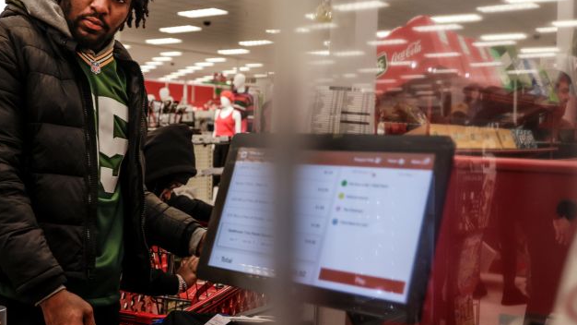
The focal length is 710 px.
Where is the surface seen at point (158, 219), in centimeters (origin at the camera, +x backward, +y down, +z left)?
(-186, 15, 35)

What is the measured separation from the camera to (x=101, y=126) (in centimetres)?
174

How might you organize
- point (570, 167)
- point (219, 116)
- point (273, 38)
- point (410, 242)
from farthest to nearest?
point (219, 116) > point (570, 167) > point (410, 242) > point (273, 38)

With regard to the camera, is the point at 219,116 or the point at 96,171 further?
the point at 219,116

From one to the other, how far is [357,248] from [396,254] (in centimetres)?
4

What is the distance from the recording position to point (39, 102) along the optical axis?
5.24 feet

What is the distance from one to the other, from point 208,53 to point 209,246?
16.3m

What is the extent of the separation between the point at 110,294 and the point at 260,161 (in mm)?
1180

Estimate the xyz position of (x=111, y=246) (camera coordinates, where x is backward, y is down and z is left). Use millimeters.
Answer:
(-1785, 216, 455)

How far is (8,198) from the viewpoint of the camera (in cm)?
148

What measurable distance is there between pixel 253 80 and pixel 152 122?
5.41m

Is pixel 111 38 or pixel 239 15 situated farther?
pixel 111 38

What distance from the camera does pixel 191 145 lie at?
257 centimetres

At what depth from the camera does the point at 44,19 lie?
1.62 m

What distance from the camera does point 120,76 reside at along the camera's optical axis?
6.05 ft

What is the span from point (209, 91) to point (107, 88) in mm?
25601

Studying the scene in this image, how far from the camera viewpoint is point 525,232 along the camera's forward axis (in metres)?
0.91

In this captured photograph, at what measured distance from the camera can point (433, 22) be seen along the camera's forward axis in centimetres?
96

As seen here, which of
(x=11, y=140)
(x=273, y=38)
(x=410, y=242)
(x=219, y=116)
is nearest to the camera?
(x=273, y=38)

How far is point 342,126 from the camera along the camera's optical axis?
29.7 inches

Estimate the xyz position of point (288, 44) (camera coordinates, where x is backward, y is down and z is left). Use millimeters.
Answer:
(-533, -87, 1)

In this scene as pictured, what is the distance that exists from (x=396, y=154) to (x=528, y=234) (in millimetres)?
273
